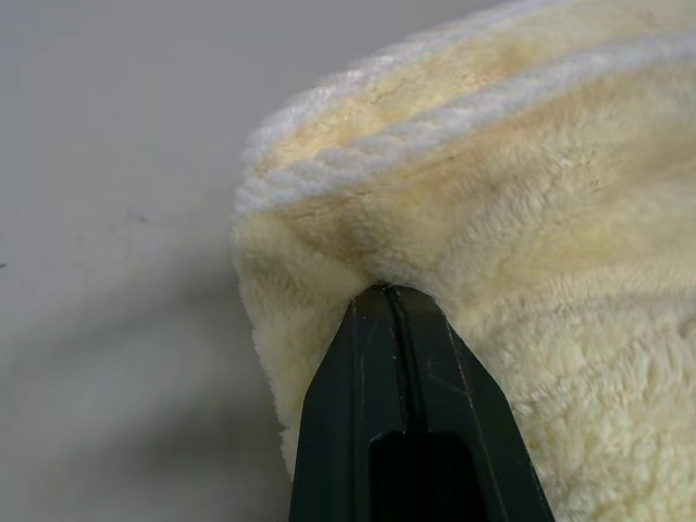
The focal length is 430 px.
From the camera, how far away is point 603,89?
89mm

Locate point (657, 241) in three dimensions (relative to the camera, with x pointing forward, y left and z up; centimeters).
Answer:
(8.8, -6.4, 0.5)

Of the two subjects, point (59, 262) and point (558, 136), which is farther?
point (59, 262)

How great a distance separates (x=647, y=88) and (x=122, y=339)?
13.9 cm

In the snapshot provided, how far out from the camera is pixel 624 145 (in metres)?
0.089

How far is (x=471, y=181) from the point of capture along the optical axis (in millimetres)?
88

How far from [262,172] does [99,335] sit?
0.217ft

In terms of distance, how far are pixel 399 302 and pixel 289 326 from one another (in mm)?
28

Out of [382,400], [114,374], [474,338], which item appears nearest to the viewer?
[382,400]

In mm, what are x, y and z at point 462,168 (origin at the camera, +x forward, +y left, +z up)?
(87, -23, 19)

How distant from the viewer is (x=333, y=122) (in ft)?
0.310

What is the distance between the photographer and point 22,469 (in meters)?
0.099

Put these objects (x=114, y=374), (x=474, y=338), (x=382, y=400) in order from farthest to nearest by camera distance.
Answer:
(x=114, y=374) → (x=474, y=338) → (x=382, y=400)

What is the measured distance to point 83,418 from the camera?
4.15 inches

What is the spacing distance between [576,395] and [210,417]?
7.7 centimetres

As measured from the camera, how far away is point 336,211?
8.8 cm

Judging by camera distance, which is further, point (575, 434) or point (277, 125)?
point (277, 125)

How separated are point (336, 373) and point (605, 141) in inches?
2.86

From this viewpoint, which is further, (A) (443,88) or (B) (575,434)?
(A) (443,88)

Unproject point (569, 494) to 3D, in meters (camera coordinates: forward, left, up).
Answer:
(0.064, -0.033, -0.035)

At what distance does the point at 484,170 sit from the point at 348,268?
0.034m

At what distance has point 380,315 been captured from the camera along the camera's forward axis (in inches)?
2.99

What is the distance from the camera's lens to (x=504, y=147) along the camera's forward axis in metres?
0.087
